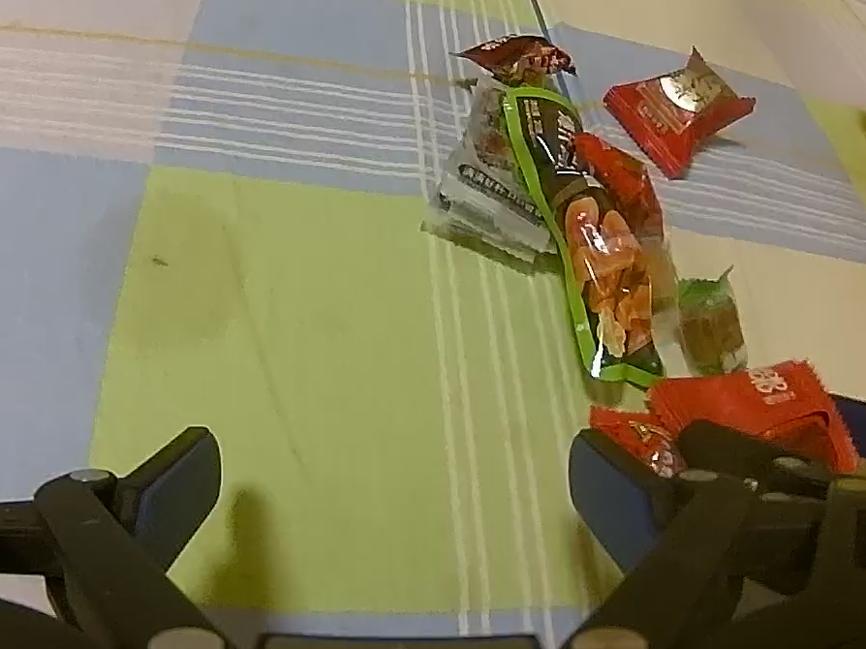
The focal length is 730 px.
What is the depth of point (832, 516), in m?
0.08
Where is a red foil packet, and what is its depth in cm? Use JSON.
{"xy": [672, 112], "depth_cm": 30.6}
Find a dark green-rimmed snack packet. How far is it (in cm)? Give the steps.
Position in the image: (608, 287)
Edges: (556, 245), (626, 222)
Span in pixels = sqrt((626 - 556)**2 + (245 - 222)**2) = 74 px
Physical span ~ 2.5 cm
Distance from the camera = focal length * physical span / span in pixels = 730 * 2.5 / 74 = 24.7 cm
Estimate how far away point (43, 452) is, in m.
0.17
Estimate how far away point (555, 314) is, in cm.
24.6
